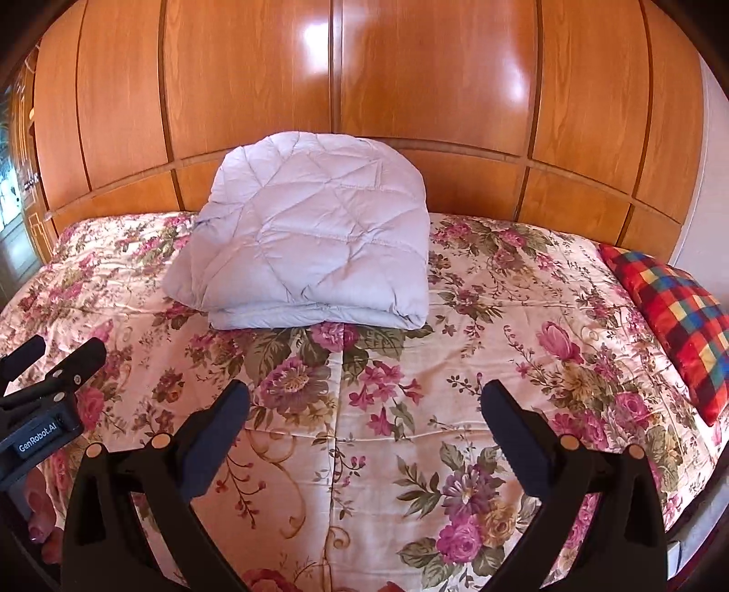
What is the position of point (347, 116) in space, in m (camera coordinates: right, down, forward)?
(-0.025, -0.334, 0.417)

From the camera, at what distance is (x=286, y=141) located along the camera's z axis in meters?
0.332

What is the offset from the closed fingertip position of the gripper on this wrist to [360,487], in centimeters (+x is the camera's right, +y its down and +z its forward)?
(-0.2, 8.9, 3.3)

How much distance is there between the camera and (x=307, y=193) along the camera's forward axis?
0.287m

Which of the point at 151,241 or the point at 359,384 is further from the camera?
the point at 151,241

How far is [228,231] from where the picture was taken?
0.269 m

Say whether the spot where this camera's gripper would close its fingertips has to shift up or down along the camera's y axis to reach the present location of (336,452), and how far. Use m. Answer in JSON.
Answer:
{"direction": "down", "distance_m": 0.071}

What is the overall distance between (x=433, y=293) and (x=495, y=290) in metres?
0.092

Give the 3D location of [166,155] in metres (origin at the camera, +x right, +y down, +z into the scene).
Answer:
(-0.396, -0.301, 0.402)

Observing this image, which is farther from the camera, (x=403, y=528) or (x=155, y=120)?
(x=155, y=120)

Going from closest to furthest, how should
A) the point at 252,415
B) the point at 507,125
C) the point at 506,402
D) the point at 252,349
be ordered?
the point at 506,402
the point at 252,415
the point at 252,349
the point at 507,125

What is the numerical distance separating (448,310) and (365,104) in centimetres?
38.5

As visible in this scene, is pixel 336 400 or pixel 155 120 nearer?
pixel 336 400

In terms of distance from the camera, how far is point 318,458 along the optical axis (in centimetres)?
17.9

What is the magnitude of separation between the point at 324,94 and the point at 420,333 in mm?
390

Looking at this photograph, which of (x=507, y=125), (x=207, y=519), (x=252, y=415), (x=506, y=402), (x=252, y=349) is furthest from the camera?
(x=507, y=125)

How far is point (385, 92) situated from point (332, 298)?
40.7 centimetres

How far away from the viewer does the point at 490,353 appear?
259 millimetres

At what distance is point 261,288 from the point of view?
0.783 feet

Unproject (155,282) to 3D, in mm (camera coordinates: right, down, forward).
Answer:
(-312, -33, 338)

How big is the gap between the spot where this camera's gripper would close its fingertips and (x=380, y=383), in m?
0.110

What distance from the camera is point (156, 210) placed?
1.658 feet

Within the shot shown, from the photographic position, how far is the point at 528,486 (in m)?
0.062

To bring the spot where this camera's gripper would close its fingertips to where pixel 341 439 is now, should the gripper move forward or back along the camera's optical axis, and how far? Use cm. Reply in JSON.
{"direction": "forward", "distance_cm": 6.2}

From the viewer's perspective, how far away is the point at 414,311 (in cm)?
24.7

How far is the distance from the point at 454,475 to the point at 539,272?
0.362 meters

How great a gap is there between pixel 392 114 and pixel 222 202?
0.343 metres
